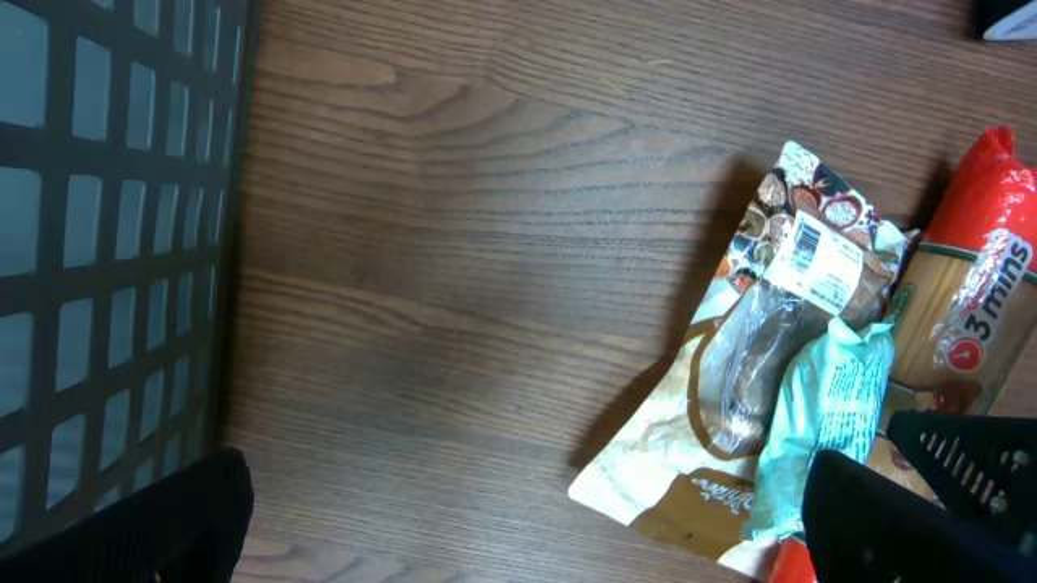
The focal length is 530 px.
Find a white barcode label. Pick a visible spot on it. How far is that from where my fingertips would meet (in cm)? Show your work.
Where the fingertips would meet: pixel (516, 479), depth ≈ 9.5 cm
White barcode label: pixel (819, 261), depth ≈ 27.5 cm
Ahead = object depth - fingertip depth = 27.5 - 9.5 = 18.0 cm
Right of the fingertips ≈ 15.7 cm
Down from the fingertips ≈ -5.1 cm
Total distance = √(ahead² + right² + down²) = √(18.0² + 15.7² + (-5.1)²) = 24.4 cm
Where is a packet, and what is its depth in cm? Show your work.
Position in the image: (668, 478)
Edge pixels: (660, 540), (869, 206)
Apparent span = √((869 - 660)² + (540 - 206)²) = 394 px
Actual span ≈ 22.0 cm
Depth = focal length × actual span / apparent span = 530 × 22.0 / 394 = 29.6 cm
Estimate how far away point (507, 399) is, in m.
0.311
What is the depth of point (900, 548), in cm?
6.8
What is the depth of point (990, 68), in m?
0.297
